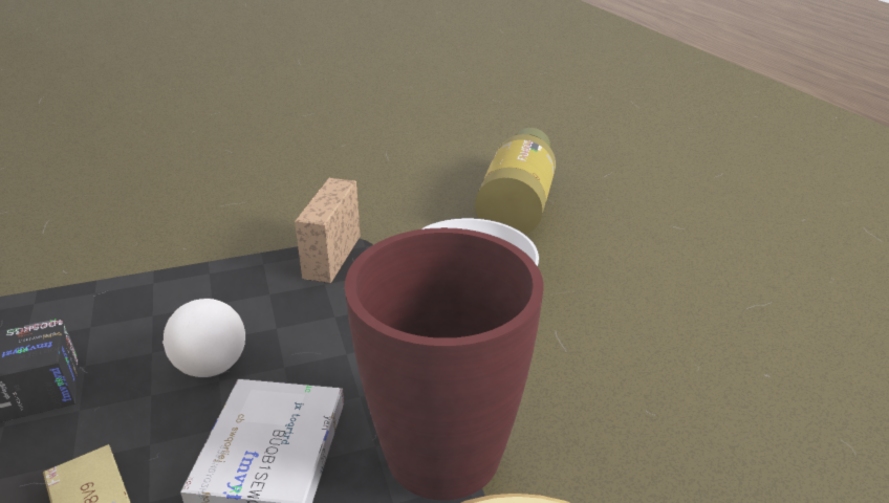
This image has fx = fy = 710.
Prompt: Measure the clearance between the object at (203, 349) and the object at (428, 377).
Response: About 84mm.

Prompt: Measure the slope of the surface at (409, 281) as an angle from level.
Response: About 86 deg.

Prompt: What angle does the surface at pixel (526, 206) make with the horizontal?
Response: About 90 deg.

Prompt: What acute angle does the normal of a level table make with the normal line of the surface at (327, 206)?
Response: About 1 deg.

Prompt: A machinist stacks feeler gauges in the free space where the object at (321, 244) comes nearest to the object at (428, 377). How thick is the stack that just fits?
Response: About 113mm.

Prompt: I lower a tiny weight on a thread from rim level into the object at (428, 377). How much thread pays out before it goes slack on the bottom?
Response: About 95mm.

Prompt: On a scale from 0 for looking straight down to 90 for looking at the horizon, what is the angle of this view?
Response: About 56 deg.

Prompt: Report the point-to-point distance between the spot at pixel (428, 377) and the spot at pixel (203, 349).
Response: About 146mm.

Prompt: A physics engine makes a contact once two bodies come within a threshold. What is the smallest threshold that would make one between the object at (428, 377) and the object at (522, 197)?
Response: About 158mm.

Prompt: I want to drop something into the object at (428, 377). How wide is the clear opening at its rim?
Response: About 68mm.

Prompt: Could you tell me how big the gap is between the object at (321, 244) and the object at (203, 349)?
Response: About 65mm.

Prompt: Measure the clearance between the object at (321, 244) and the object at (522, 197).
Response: About 78mm.

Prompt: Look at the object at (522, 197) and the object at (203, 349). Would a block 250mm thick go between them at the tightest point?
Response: No.

